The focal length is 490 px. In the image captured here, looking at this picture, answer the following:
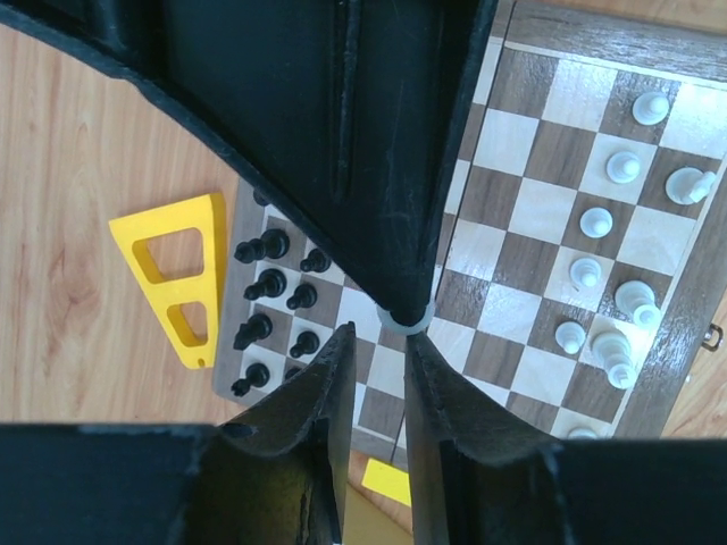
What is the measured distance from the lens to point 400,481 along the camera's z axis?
13.03 inches

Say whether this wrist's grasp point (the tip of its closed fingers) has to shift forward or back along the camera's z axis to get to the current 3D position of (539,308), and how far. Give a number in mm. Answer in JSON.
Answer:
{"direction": "forward", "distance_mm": 126}

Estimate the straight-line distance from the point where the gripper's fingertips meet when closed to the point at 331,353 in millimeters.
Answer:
35

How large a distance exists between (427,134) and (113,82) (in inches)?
13.75

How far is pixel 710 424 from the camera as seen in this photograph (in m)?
0.28

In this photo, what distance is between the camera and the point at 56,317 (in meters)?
0.44

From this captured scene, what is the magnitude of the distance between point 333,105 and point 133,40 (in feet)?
0.12

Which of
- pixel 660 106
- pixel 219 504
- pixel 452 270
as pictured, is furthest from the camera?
pixel 452 270

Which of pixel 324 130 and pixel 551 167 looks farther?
pixel 551 167

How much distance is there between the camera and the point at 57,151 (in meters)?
0.40

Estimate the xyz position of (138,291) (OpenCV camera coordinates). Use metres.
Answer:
(-0.182, 0.015, 0.404)

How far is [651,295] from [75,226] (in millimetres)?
422

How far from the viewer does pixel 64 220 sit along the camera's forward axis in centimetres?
41.4

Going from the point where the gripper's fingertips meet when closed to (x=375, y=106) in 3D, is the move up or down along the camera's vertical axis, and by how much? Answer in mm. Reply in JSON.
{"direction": "up", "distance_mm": 52}

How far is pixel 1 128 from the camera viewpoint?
41.4 cm

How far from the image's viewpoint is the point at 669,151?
0.24 m

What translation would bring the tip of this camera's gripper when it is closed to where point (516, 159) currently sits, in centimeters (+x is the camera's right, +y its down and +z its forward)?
(7.8, -8.0, 11.3)

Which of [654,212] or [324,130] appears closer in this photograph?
[324,130]

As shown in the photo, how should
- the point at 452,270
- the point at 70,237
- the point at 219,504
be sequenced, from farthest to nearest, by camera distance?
the point at 70,237, the point at 452,270, the point at 219,504

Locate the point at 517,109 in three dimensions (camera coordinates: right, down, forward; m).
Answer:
(0.082, -0.086, 0.257)

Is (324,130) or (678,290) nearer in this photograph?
(324,130)

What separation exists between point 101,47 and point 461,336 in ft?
0.82

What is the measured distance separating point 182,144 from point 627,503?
0.38 metres

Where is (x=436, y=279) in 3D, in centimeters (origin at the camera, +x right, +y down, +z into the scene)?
(4.4, 0.4, 29.2)

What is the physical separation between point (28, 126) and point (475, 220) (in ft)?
1.20

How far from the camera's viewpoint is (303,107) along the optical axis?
0.316ft

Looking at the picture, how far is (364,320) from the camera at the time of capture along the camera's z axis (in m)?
0.31
